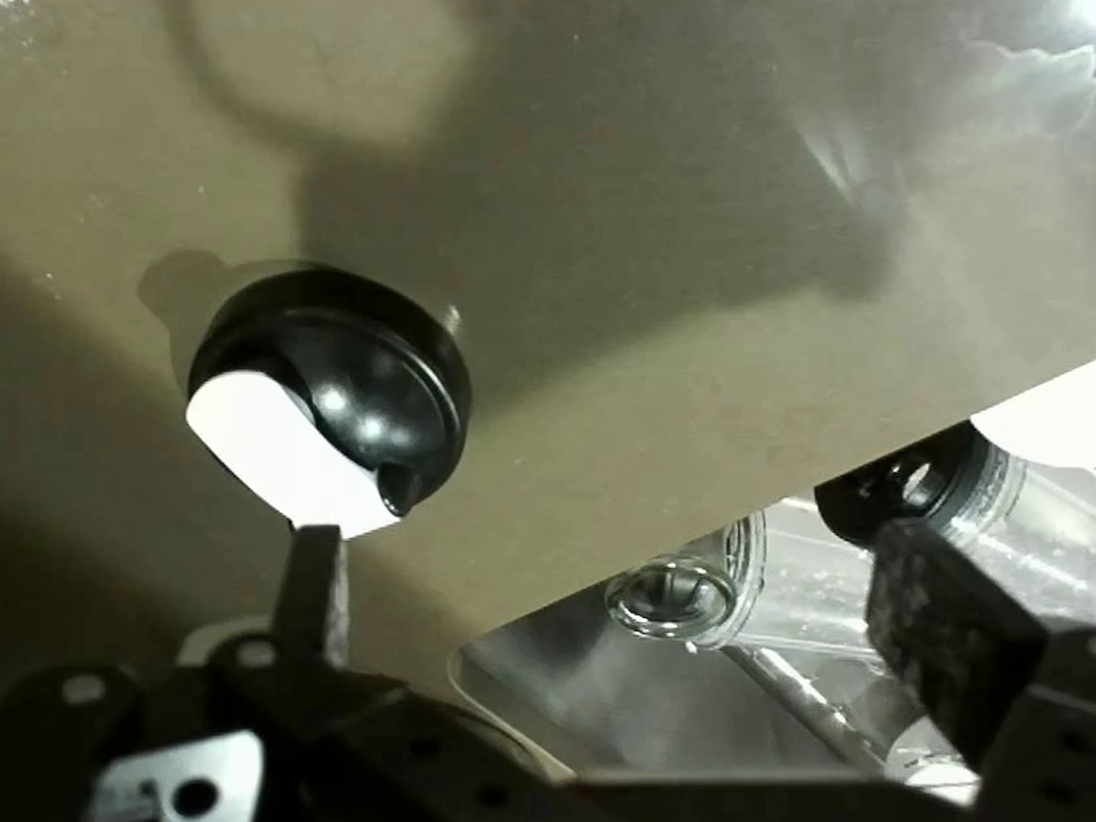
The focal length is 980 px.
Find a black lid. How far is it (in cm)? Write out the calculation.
Location: (314, 327)
Opposite edges: (225, 304), (464, 442)
Size in the image = sqrt((464 - 225)^2 + (442 - 304)^2) = 276 px
Actual size ≈ 9.0 cm
Depth = focal length * actual size / size in the image = 980 * 9.0 / 276 = 32.0 cm
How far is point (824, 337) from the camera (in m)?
0.30
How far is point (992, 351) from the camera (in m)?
0.29
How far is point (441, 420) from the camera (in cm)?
31.7
